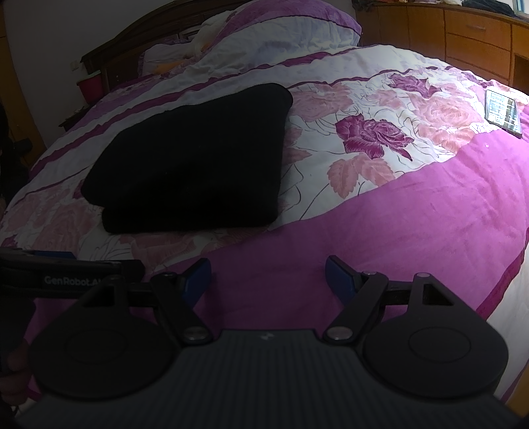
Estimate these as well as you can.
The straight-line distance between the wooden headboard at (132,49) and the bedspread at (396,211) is 93 in.
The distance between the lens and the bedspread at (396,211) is 7 in.
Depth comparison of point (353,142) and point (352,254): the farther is point (353,142).
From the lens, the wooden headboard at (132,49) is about 63 in away.
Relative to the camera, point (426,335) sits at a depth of 2 in.
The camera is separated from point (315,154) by 9 in.
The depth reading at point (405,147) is 9 in.
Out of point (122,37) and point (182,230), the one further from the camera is point (122,37).
